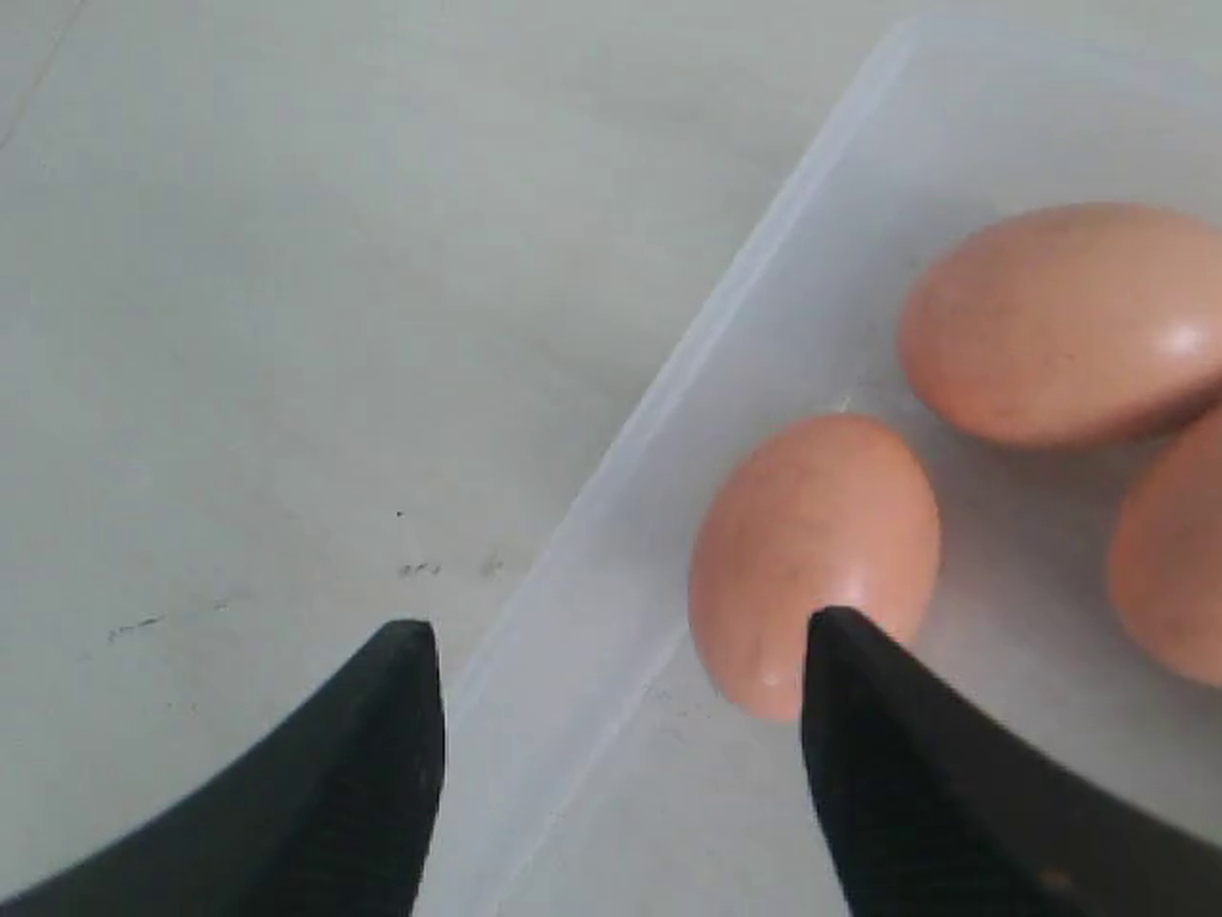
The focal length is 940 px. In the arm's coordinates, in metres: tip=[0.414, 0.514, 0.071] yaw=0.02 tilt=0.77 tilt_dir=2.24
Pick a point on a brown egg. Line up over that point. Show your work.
Brown egg: at (820, 562)
Where the gripper would land: (757, 678)
Offset right in the picture ≈ 0.013 m
Offset up in the picture ≈ 0.019 m
Picture right, in the arm's axes = (cos(yaw), sin(yaw)) = (cos(0.02), sin(0.02)) = (1.000, 0.020)
Picture up, in the arm's axes = (-sin(yaw), cos(yaw)) = (-0.020, 1.000)
Move = offset right * picture right + offset up * picture up = 0.013 * (1.000, 0.020) + 0.019 * (-0.020, 1.000) = (0.013, 0.019) m
Target = tip + move = (0.414, 0.514) + (0.013, 0.019) = (0.427, 0.533) m
Distance to move = sqrt(0.013^2 + 0.019^2) = 0.023 m
Lined up before the move (within 0.02 m)? 0.023 >= 0.02, so no
